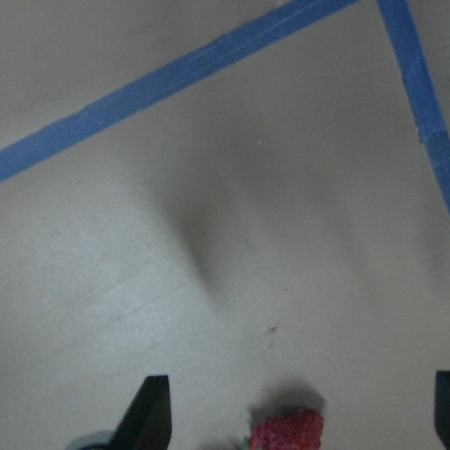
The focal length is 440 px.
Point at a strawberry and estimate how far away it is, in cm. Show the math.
Pixel: (295, 431)
Edges: (254, 429), (322, 429)
Apparent size = 322 - 254 = 68 px
Real size ≈ 3.0 cm
Depth = focal length × real size / apparent size = 440 × 3.0 / 68 = 19.4 cm
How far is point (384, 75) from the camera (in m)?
0.16
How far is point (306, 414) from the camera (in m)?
0.19
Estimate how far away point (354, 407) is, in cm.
20.4
